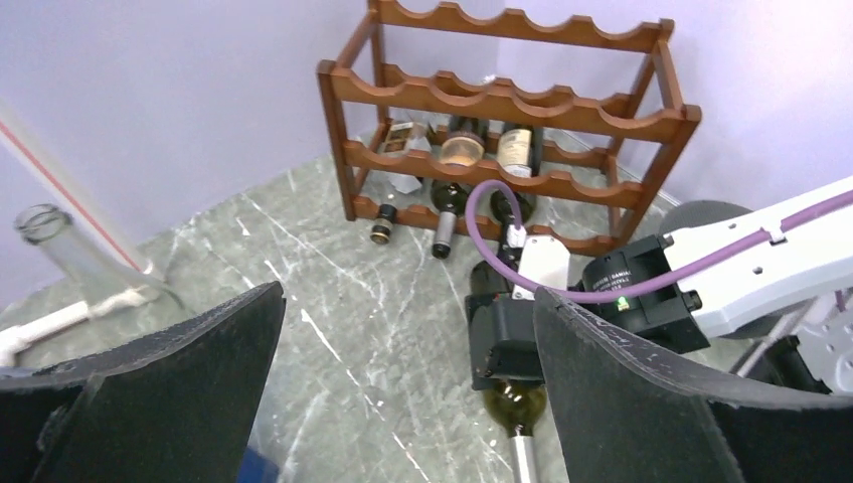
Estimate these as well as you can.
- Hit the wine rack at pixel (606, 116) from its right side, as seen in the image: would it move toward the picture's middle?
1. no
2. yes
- 2
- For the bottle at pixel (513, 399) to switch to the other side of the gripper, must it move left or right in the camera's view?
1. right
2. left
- 2
